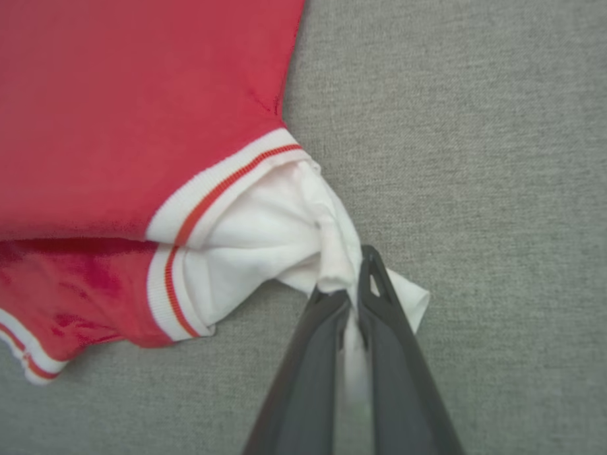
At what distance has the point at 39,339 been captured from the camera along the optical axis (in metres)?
0.138

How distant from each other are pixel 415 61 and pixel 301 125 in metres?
0.054

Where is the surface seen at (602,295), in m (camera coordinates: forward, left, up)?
(0.087, -0.091, -0.021)

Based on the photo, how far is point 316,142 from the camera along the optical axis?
131 mm

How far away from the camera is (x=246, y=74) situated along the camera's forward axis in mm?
142

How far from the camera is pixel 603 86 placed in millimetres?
103

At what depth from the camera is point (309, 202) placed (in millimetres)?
103

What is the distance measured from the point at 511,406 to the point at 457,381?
0.017 m

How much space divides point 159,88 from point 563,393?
7.46 inches

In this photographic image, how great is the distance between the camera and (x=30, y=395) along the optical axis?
151 mm

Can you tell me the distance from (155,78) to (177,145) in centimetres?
4.8

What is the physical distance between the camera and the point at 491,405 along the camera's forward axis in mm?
91

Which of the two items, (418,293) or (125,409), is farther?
(125,409)

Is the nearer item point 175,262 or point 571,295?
point 571,295

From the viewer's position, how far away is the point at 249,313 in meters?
0.126

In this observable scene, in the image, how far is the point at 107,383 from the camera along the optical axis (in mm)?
140

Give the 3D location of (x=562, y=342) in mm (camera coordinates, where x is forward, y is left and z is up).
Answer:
(88, -78, -35)

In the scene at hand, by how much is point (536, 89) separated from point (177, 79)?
148mm

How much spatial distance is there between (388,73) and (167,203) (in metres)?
0.099

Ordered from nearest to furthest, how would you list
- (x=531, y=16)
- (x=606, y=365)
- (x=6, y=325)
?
(x=606, y=365), (x=531, y=16), (x=6, y=325)

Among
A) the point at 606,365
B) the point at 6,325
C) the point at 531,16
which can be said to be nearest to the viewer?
the point at 606,365

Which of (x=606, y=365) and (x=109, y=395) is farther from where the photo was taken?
(x=109, y=395)

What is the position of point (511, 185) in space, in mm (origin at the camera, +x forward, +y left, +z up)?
(103, -71, 14)
